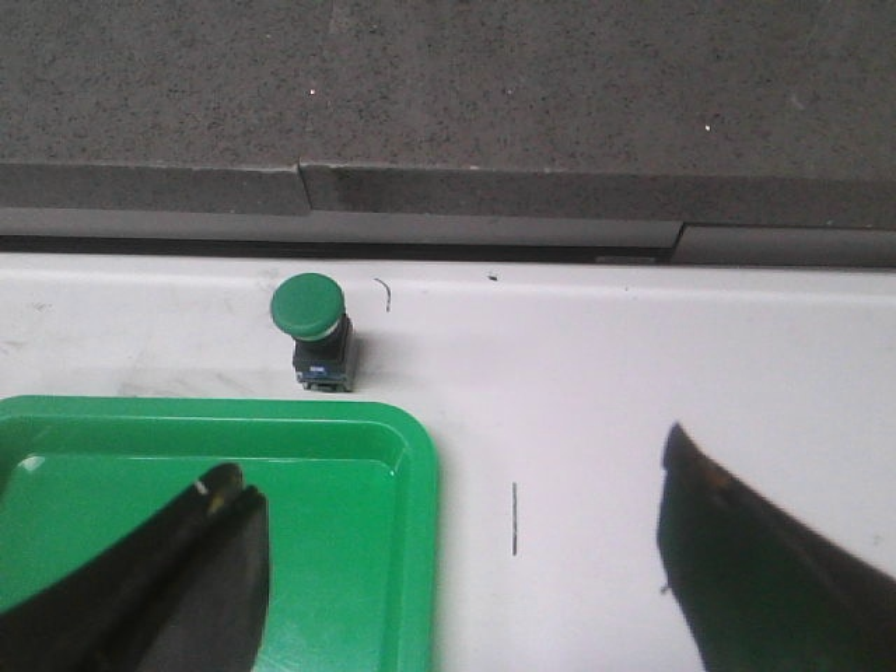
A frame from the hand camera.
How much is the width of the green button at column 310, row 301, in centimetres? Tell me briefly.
It measures about 3.7 cm.
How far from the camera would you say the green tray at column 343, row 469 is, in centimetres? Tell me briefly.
It's about 38.2 cm away.
